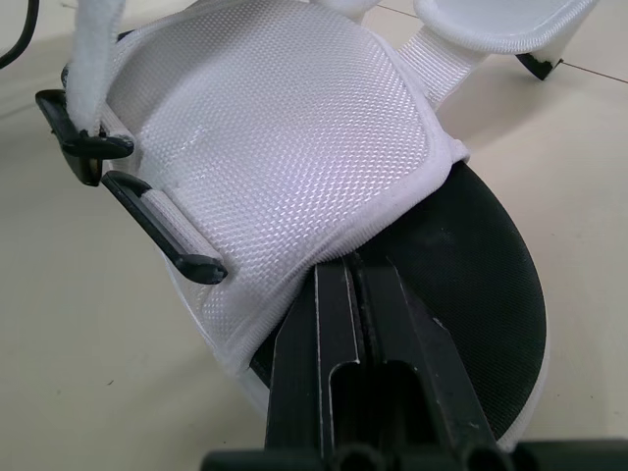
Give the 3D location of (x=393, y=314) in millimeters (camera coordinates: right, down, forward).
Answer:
(14, 13, 65)

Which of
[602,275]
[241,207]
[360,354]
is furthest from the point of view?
[602,275]

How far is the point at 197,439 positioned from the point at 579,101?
213mm

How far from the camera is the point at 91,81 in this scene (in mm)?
84

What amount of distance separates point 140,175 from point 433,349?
0.257 ft

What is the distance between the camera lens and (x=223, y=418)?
8.9cm

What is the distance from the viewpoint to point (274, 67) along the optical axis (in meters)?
0.104

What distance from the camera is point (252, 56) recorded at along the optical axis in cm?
10.5

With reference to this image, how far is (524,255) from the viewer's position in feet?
0.323

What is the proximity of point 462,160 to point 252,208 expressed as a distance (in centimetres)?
7.5

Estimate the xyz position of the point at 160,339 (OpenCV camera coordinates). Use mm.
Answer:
(-42, 28, 105)

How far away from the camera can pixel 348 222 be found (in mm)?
82

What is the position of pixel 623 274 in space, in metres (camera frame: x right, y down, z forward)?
(0.098, 0.012, 0.120)

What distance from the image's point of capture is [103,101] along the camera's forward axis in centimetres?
8.7

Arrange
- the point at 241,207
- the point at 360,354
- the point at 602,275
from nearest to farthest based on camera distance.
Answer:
the point at 360,354 → the point at 241,207 → the point at 602,275

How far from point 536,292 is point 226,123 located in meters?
0.089

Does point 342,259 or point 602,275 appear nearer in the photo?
point 342,259

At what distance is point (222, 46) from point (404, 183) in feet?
0.211

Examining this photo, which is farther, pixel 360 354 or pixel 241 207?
pixel 241 207

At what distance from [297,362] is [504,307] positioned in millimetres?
58

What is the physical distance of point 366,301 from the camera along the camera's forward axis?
0.223ft

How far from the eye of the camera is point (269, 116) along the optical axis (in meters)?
0.096

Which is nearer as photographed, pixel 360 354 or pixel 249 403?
pixel 360 354
